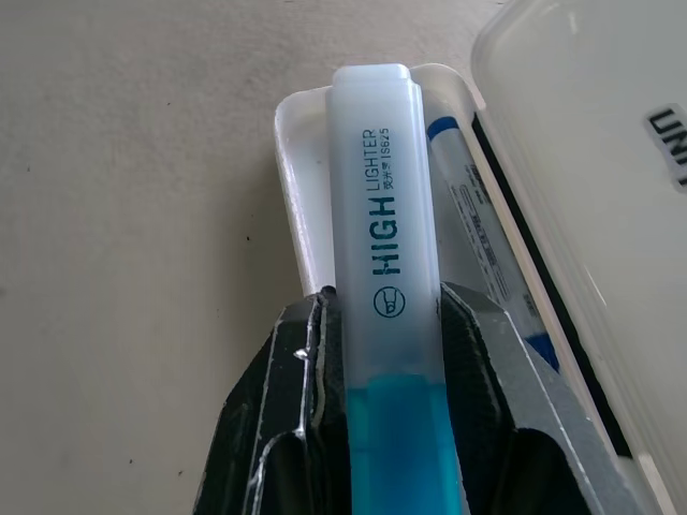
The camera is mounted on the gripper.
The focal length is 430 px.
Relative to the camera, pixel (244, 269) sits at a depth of 175 mm.
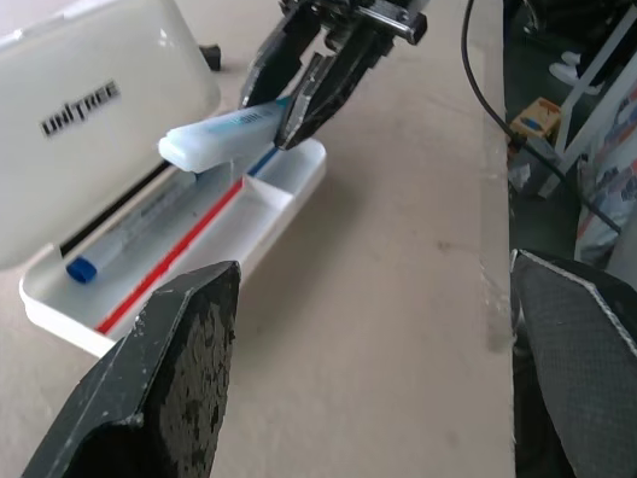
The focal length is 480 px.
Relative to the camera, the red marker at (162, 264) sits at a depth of 251 mm.
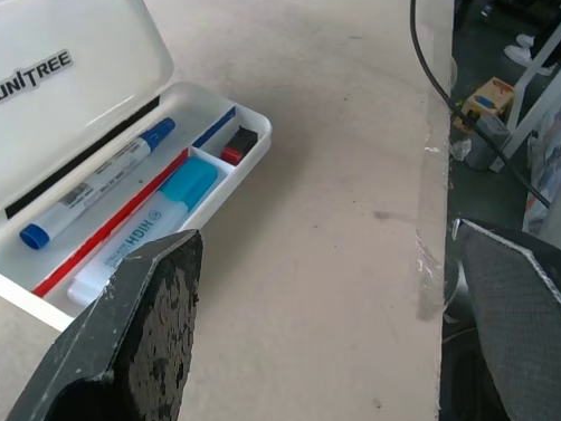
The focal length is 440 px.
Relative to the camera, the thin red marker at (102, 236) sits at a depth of 238 mm.
